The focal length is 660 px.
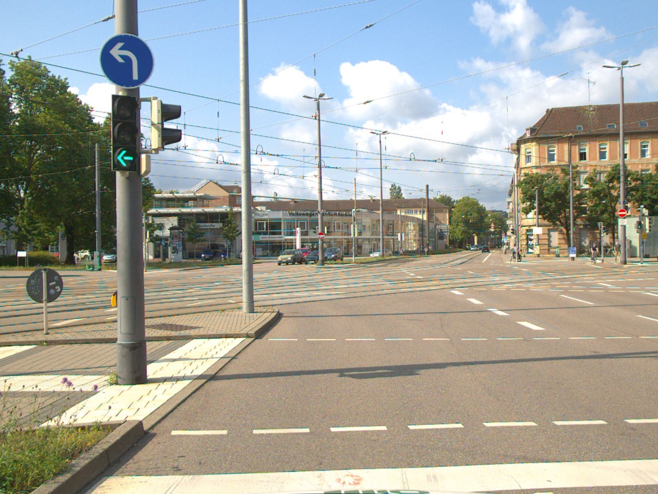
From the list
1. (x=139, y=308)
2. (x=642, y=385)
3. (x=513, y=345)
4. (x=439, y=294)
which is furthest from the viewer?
(x=439, y=294)

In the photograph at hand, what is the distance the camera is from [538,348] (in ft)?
35.5

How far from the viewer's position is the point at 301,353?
10130 mm

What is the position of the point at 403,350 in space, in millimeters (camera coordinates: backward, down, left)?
(-10592, 1569, -1193)

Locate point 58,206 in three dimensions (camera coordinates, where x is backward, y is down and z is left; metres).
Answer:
(-65.03, -3.78, 26.27)

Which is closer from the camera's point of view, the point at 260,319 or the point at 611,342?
the point at 611,342

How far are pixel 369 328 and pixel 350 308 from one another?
13.5 ft

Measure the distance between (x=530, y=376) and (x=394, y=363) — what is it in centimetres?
185

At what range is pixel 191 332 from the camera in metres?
11.8

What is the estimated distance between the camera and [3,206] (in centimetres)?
6293

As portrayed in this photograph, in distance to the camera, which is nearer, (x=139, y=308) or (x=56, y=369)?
(x=56, y=369)

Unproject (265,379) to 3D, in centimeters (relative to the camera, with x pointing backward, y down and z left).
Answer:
(-801, 152, 77)

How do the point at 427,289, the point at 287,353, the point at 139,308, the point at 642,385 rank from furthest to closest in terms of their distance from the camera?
the point at 427,289 > the point at 139,308 > the point at 287,353 > the point at 642,385

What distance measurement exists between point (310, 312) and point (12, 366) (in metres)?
8.27

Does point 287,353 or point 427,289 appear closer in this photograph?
point 287,353

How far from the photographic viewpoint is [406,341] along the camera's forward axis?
11.6 m

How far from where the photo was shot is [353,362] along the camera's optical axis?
9343 millimetres

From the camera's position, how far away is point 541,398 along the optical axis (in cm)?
709

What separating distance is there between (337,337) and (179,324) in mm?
3280

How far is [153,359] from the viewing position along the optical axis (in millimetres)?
9321

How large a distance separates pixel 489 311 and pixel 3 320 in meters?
11.9

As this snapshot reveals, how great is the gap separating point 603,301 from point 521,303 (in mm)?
2775

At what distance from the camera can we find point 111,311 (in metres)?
17.7
